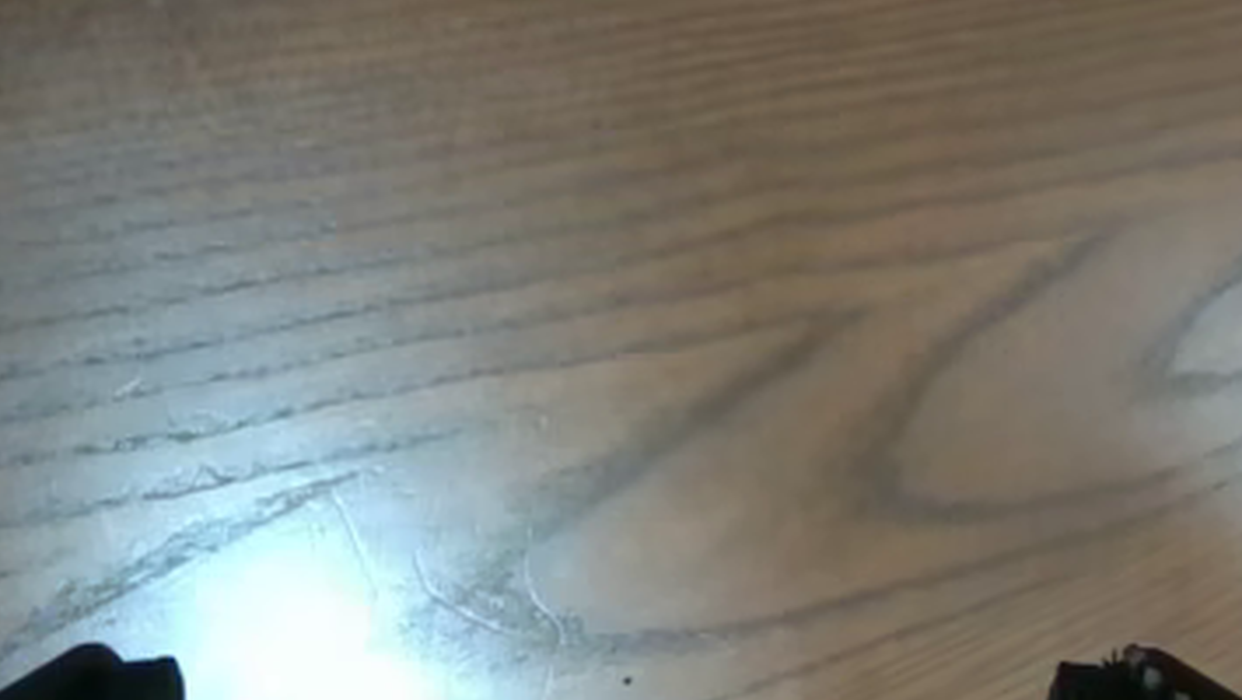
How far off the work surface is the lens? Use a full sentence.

The lens's height over the work surface is 19.9 centimeters.

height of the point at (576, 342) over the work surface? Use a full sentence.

Measured up from the work surface, the point at (576, 342) is at 0.0 centimeters.

